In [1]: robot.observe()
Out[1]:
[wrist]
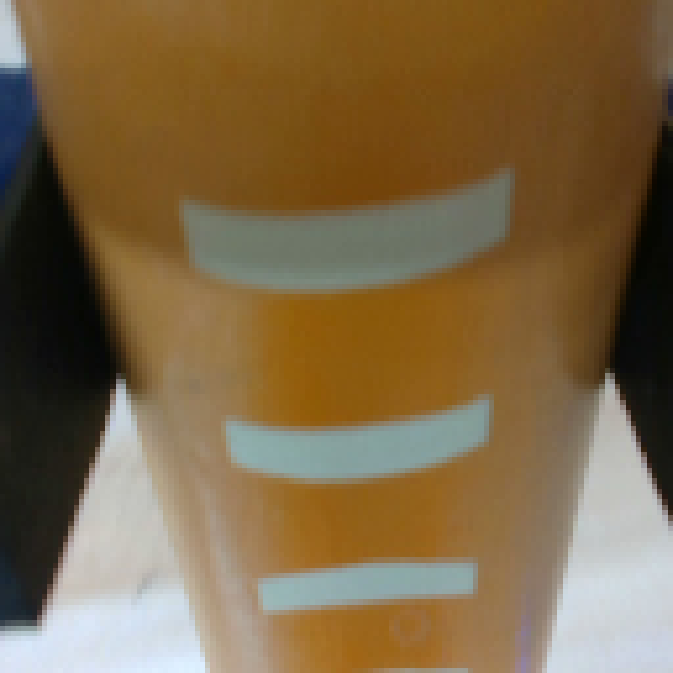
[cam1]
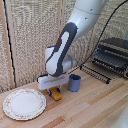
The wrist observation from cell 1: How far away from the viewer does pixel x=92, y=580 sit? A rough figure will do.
~0.14 m
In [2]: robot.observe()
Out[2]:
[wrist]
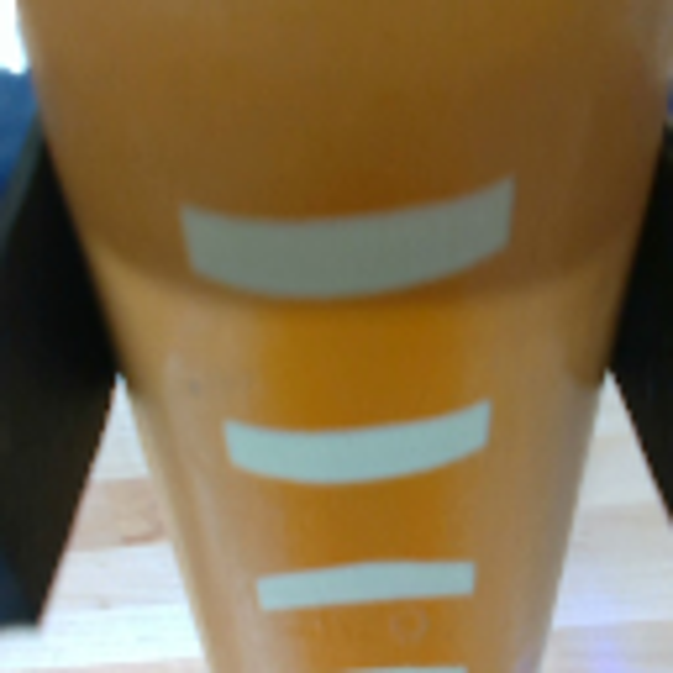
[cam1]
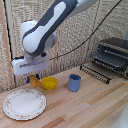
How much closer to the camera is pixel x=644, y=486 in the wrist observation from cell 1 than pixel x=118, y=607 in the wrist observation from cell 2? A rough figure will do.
0.22 m
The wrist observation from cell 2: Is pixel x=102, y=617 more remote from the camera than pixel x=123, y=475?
yes
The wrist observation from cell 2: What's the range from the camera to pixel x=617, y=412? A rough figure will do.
~0.29 m
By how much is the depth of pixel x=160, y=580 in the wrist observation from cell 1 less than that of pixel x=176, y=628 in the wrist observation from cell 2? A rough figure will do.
0.22 m
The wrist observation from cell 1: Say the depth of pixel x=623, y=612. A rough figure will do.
~0.16 m
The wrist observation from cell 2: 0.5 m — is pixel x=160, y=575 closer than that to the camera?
yes
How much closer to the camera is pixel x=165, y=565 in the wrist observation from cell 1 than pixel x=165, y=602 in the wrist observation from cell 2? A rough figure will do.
0.21 m
